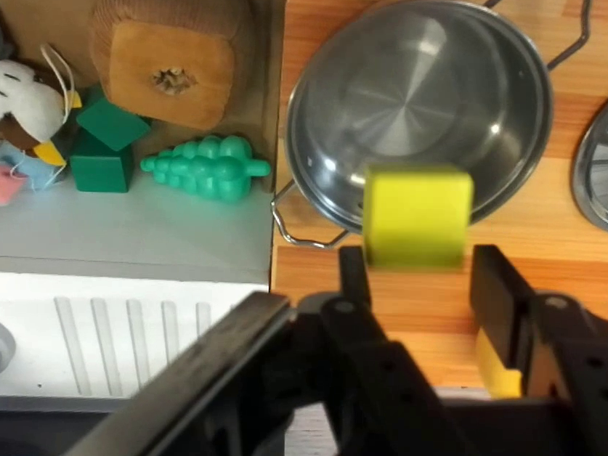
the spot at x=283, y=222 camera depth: 25.5 centimeters
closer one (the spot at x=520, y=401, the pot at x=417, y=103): the spot at x=520, y=401
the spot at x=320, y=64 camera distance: 20.3 centimeters
